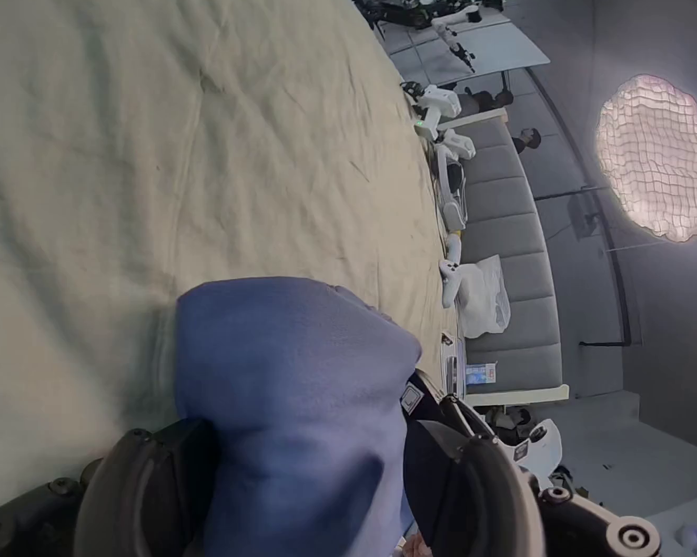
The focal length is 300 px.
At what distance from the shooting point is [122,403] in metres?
0.068

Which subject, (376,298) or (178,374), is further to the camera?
(376,298)

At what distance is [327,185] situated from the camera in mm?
221

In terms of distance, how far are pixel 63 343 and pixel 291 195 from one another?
0.144 meters

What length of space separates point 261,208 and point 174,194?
0.173 ft

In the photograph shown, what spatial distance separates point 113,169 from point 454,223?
916 mm

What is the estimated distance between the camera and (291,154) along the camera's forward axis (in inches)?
7.13

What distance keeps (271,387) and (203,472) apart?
0.138 ft

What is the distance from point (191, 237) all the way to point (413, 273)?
0.358m

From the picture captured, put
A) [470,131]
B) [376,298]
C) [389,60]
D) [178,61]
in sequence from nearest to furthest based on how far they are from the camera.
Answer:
[178,61] < [376,298] < [389,60] < [470,131]

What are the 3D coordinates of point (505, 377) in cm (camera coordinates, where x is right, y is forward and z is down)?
(55.0, 91.2, 32.9)

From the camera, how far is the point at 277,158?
16.7cm

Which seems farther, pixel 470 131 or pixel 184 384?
pixel 470 131

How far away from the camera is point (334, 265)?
8.19 inches

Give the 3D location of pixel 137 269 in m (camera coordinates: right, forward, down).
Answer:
(-0.069, 0.082, -0.004)

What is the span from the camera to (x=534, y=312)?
922 mm

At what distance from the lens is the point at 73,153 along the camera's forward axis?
6.2 cm

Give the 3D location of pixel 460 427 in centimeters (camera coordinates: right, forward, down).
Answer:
(8.6, 19.5, 10.9)

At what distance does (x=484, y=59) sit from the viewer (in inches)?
85.26

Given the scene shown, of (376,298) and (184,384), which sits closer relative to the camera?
(184,384)

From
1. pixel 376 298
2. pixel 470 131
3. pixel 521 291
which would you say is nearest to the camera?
pixel 376 298

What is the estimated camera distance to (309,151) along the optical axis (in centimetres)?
20.5

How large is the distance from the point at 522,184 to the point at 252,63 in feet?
3.815
